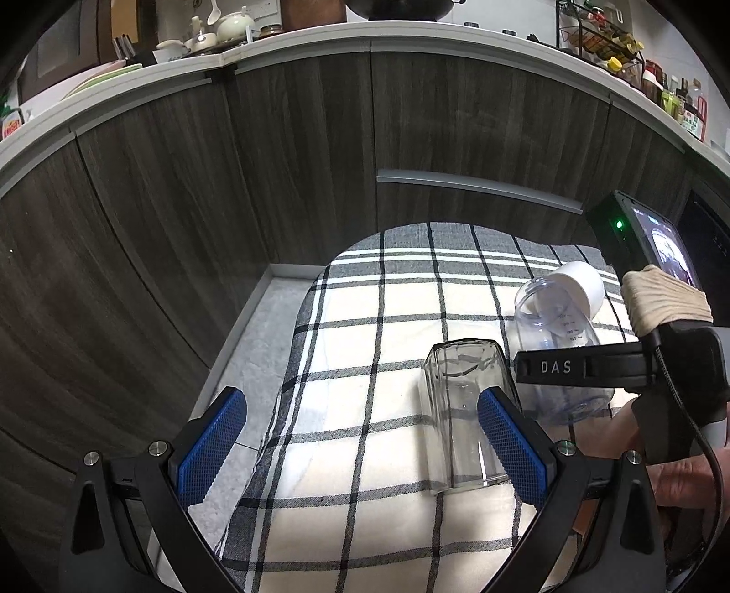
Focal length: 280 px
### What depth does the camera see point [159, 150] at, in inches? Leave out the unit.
14.7

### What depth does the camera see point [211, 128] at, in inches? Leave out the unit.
19.8

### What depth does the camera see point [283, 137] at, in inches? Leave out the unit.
23.3

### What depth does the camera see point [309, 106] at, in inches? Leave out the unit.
20.6

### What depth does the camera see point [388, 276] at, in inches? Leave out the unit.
11.8

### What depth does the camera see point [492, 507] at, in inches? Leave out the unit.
5.6

